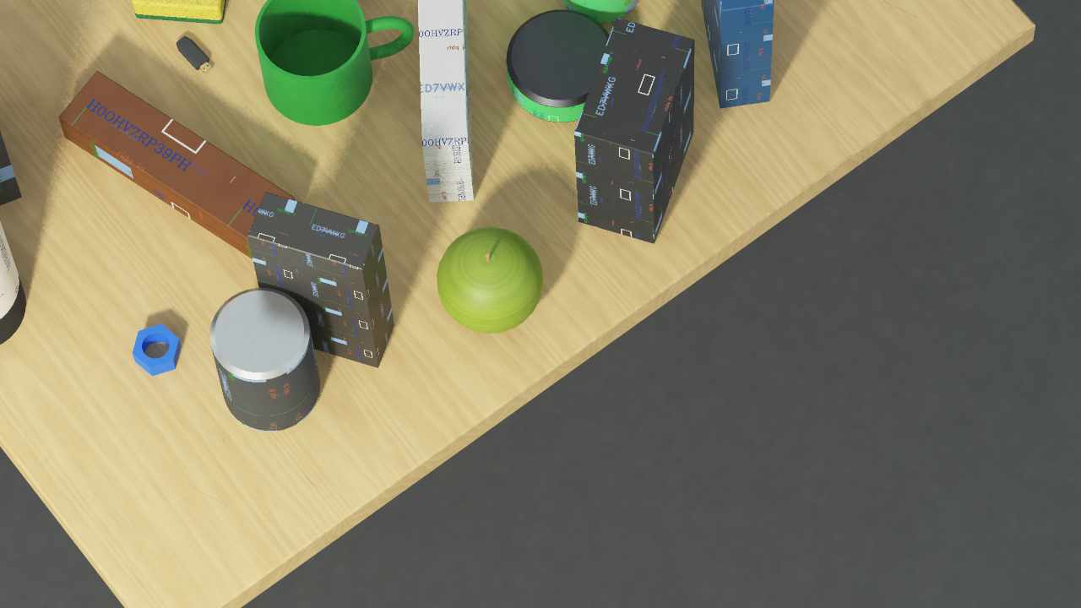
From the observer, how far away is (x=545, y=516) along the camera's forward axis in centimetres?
389.3

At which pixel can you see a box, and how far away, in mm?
[445,100], 3262 mm

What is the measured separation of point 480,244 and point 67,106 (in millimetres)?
351

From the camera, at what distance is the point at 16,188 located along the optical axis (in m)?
3.335

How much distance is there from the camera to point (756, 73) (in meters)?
3.318

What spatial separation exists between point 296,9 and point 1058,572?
0.943 metres

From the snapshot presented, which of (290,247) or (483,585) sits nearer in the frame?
(290,247)

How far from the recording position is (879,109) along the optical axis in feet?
11.028

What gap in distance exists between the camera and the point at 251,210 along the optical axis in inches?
129.93

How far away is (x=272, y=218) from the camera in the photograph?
313.5 cm

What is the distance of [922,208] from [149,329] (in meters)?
0.977

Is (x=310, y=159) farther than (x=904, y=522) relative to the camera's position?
No

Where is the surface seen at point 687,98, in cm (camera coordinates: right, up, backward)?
(11.1, 15.6, -326.9)

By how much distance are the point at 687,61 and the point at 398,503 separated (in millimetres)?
818

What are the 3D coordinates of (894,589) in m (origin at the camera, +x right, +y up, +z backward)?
(0.316, -0.255, -3.856)

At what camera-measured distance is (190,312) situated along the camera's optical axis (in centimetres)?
330.9

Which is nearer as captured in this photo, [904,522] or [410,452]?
[410,452]

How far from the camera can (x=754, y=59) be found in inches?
129.75
